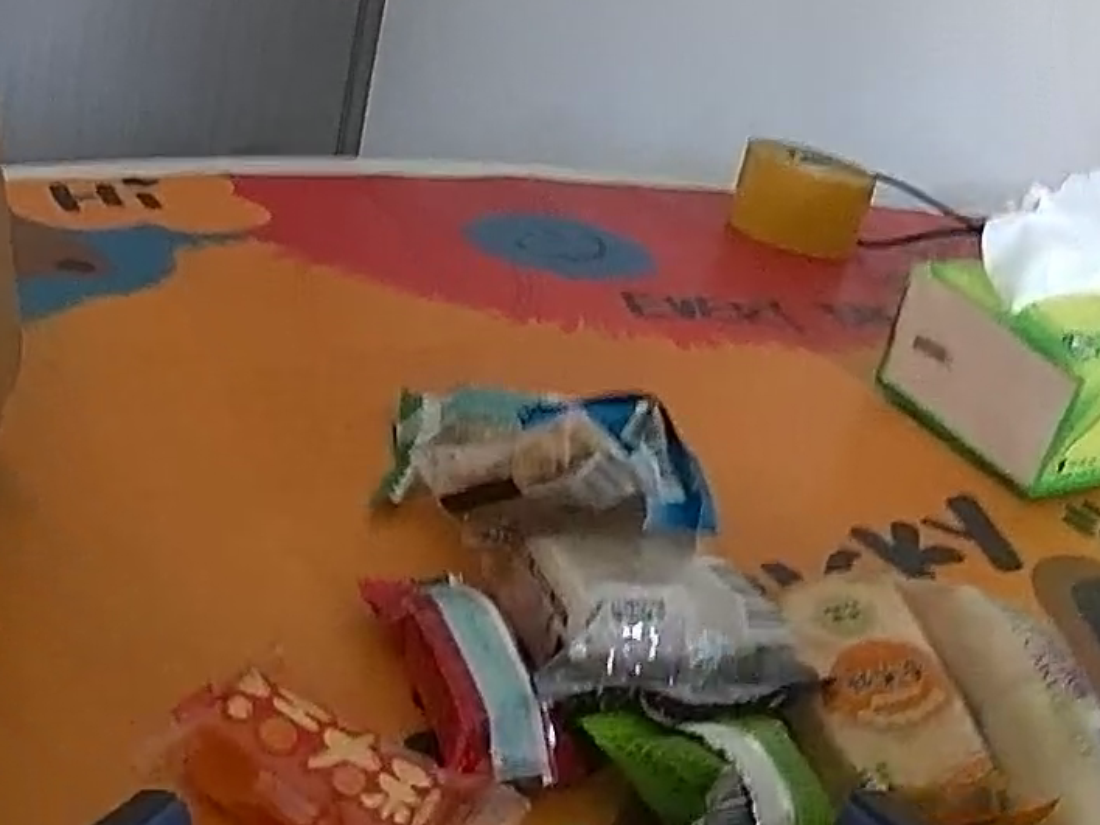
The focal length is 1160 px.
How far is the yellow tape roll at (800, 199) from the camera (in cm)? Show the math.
Physical size: about 7.3 cm
Opposite edges: (737, 184), (863, 215)
Apparent size = sqrt((863 - 737)^2 + (215 - 184)^2) = 130 px
Depth = focal length * physical size / apparent size = 1160 * 7.3 / 130 = 65.1 cm
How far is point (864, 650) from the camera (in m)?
0.27
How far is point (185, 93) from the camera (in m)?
1.84
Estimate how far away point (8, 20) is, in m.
1.60
